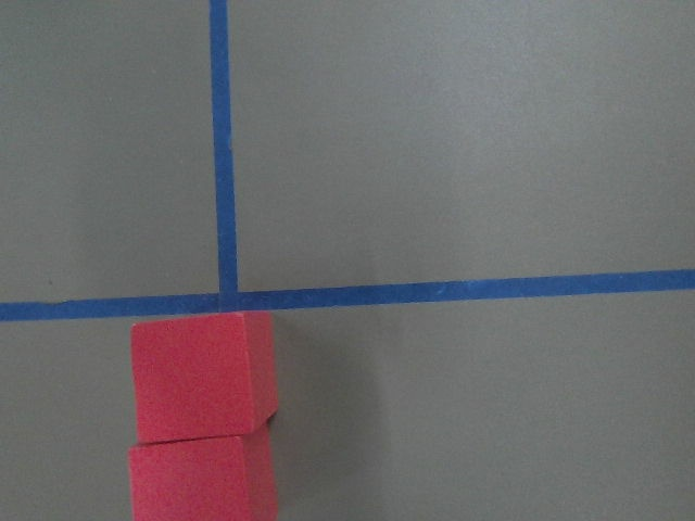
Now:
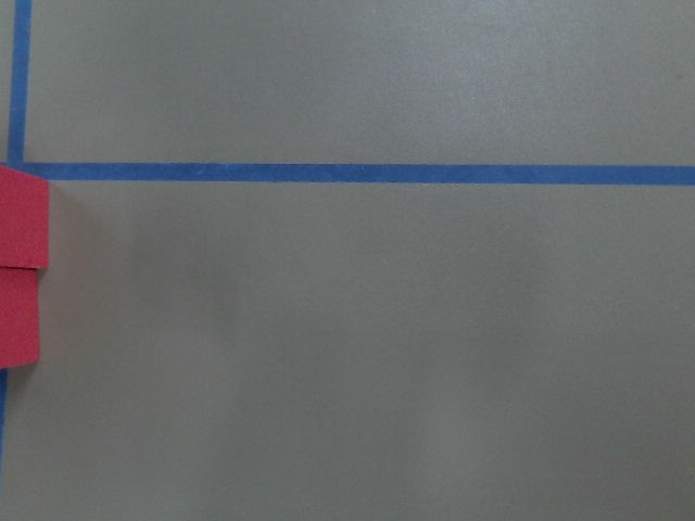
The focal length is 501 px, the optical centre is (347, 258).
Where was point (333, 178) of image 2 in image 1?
[590, 289]
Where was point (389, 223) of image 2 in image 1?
[658, 334]
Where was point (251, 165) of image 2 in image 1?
[496, 281]
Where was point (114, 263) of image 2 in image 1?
[353, 398]
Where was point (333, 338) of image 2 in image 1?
[612, 466]
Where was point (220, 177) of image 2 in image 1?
[464, 296]
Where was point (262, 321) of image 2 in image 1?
[528, 453]
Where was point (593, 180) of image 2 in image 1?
out of view
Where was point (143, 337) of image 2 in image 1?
[395, 479]
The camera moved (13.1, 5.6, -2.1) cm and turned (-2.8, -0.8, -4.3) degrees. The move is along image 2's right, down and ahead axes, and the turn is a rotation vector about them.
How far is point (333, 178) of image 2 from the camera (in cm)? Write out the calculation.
Match in image 1: (590, 289)
Lens distortion: small
Without the rotation = (590, 289) rotated by (2.8, 0.8, 4.3) degrees = (596, 283)
Shift in x = 596 − 333 = 263 px
Pixels from centre = 596 − 347 = 249 px
Depth = (focal length × move right − pixels from centre × move ahead) ÷ shift = (501 × 13.1 − 249 × (-2.1)) ÷ 263 = (6563.1 − (-522.9)) ÷ 263 = 7086 ÷ 263 = 26.9 cm
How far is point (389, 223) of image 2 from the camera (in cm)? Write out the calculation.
Match in image 1: (658, 334)
Lens distortion: small
Without the rotation = (658, 334) rotated by (2.8, 0.8, 4.3) degrees = (660, 333)
Shift in x = 660 − 389 = 271 px
Pixels from centre = 660 − 347 = 313 px
Depth = (focal length × move right − pixels from centre × move ahead) ÷ shift = (501 × 13.1 − 313 × (-2.1)) ÷ 271 = (6563.1 − (-657.3)) ÷ 271 = 7220.4 ÷ 271 = 26.6 cm
